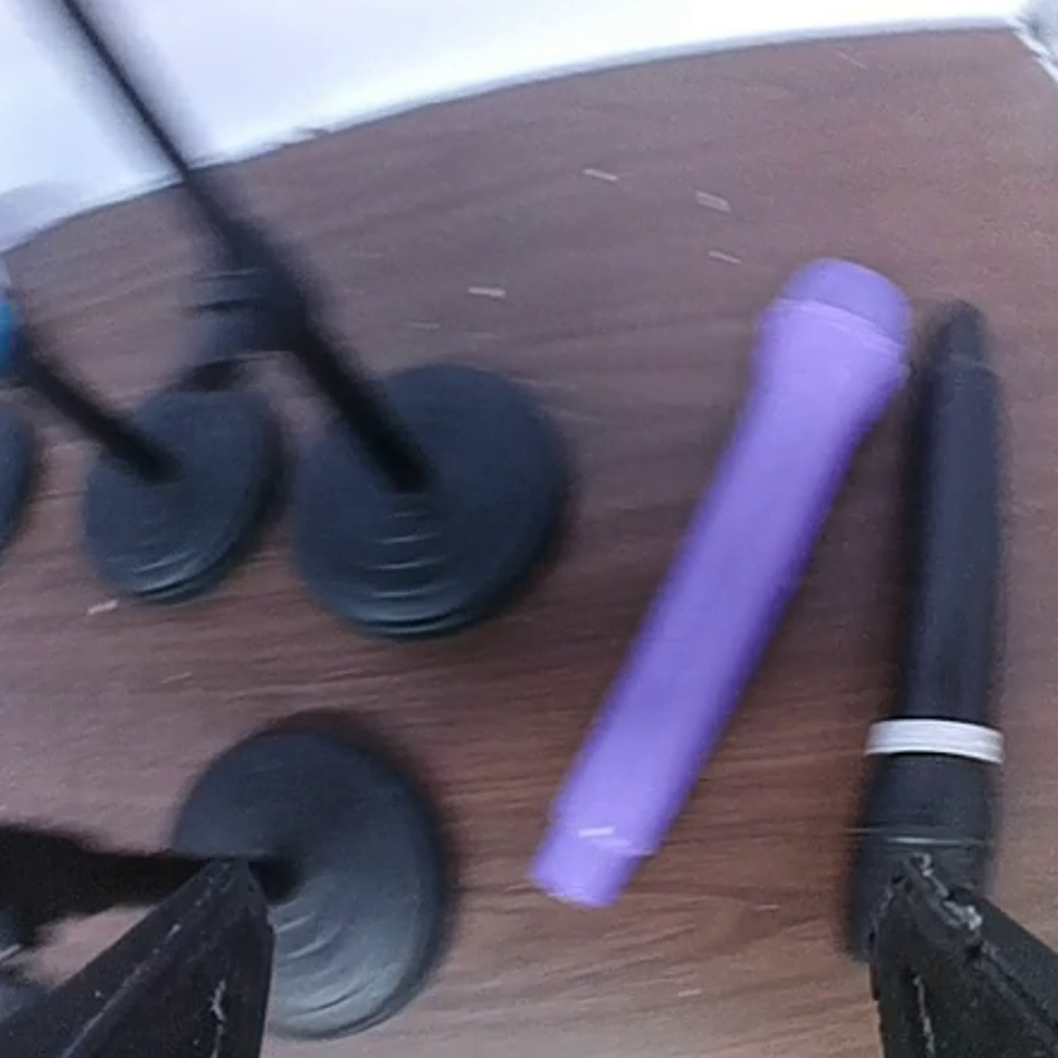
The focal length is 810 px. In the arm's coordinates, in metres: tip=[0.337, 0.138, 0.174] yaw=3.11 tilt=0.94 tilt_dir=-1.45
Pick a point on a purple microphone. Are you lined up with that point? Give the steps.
Purple microphone: pixel (827, 366)
Spot straight below the gripper: (674, 898)
Offset right in the picture ≈ 0.067 m
Offset up in the picture ≈ 0.163 m
Picture right, in the arm's axes = (cos(yaw), sin(yaw)) = (cos(3.11), sin(3.11)) = (-1.000, 0.032)
Picture up, in the arm's axes = (-sin(yaw), cos(yaw)) = (-0.032, -1.000)
Move = offset right * picture right + offset up * picture up = 0.067 * (-1.000, 0.032) + 0.163 * (-0.032, -1.000) = (-0.072, -0.161) m
New position = tip + move = (0.337, 0.138) + (-0.072, -0.161) = (0.265, -0.023) m
Distance to move = sqrt((-0.072)^2 + (-0.161)^2) = 0.176 m
Lined up (within 0.02 m)? 0.176 >= 0.02, so no
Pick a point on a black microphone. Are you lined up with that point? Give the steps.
Black microphone: pixel (935, 758)
Spot straight below the gripper: (674, 898)
Offset right in the picture ≈ 0.079 m
Offset up in the picture ≈ 0.032 m
Picture right, in the arm's axes = (cos(yaw), sin(yaw)) = (cos(3.11), sin(3.11)) = (-1.000, 0.032)
Picture up, in the arm's axes = (-sin(yaw), cos(yaw)) = (-0.032, -1.000)
Move = offset right * picture right + offset up * picture up = 0.079 * (-1.000, 0.032) + 0.032 * (-0.032, -1.000) = (-0.080, -0.029) m
New position = tip + move = (0.337, 0.138) + (-0.080, -0.029) = (0.257, 0.109) m
Distance to move = sqrt((-0.080)^2 + (-0.029)^2) = 0.085 m
Lined up (within 0.02 m)? 0.085 >= 0.02, so no
